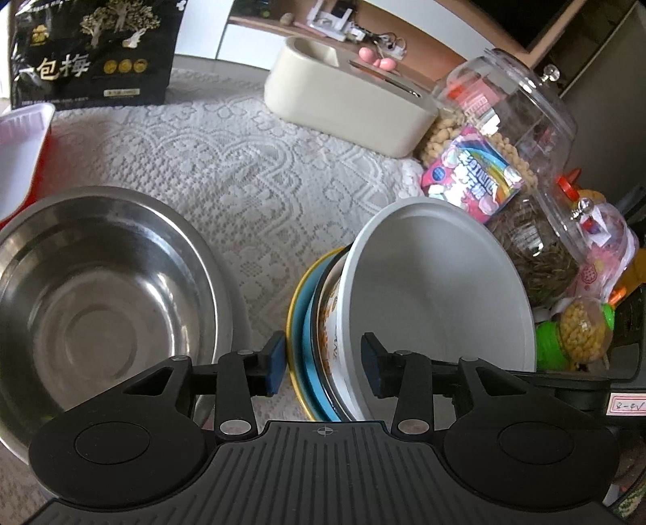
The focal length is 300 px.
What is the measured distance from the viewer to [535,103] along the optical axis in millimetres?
325

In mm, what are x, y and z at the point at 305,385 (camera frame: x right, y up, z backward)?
(-8, -53, -128)

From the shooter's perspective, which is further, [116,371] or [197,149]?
[197,149]

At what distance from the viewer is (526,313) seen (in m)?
0.160

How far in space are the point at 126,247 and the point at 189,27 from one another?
1.518m

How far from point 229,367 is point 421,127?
1.351 ft

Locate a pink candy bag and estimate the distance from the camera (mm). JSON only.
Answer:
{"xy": [472, 174], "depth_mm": 370}

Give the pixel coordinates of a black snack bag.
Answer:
(93, 53)

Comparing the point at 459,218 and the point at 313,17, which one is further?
the point at 313,17

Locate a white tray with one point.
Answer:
[20, 150]

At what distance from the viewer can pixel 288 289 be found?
0.249 metres

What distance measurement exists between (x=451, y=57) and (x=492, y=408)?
223.6 centimetres

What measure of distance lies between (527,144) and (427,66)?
177.2 cm

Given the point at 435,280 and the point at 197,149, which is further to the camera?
the point at 197,149

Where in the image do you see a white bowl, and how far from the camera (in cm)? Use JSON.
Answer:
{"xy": [436, 291], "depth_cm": 19.8}

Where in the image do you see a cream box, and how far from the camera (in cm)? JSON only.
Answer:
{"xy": [343, 97], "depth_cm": 34.4}

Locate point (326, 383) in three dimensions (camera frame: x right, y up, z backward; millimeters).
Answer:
(1, -49, -121)

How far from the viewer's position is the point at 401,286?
196mm

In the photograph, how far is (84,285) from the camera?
0.530 ft

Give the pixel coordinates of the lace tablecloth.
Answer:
(242, 170)

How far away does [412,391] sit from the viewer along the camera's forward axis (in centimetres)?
7.5

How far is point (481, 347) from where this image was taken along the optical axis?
0.591 ft

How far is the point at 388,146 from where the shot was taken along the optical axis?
1.356 ft
